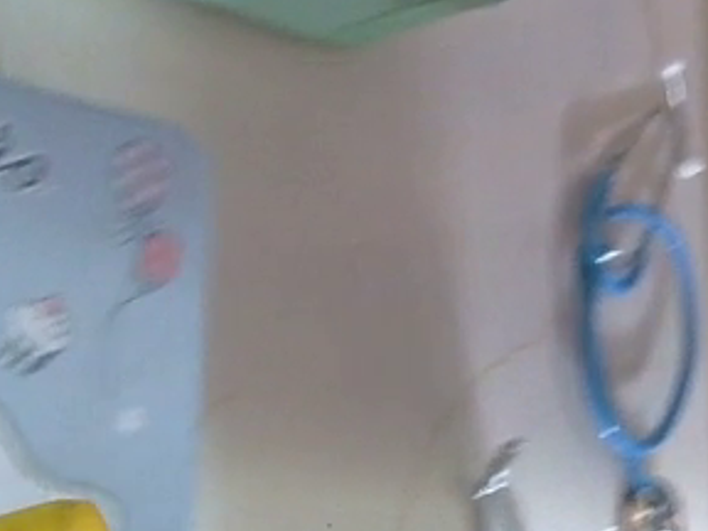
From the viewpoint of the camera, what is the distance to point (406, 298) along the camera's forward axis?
0.411 meters

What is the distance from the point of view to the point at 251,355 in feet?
1.142

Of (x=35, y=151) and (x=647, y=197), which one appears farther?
(x=647, y=197)

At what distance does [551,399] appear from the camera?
0.485 metres

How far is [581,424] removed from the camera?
1.655 feet

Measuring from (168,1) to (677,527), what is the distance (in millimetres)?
397

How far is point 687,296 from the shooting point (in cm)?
57.8

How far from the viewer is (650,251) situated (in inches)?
22.44

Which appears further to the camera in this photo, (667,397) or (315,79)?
(667,397)

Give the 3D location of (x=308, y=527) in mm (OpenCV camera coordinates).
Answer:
(-15, 93, 360)

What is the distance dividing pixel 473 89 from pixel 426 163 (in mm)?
59

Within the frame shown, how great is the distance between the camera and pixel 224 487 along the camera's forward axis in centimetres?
33.4

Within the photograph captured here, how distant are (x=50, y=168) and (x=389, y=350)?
211 mm

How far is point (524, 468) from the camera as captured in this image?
0.462m

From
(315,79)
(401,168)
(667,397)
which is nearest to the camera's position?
(315,79)

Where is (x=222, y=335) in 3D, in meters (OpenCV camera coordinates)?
(-0.044, 0.023, 0.340)

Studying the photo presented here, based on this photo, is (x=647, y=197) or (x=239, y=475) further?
(x=647, y=197)

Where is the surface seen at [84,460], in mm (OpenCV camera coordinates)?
(-56, 41, 214)

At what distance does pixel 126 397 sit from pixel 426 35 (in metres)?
0.270

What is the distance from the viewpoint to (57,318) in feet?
0.694

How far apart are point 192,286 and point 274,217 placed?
0.127 metres

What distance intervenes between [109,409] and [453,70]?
0.285 m

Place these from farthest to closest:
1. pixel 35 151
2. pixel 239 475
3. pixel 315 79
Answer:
1. pixel 315 79
2. pixel 239 475
3. pixel 35 151
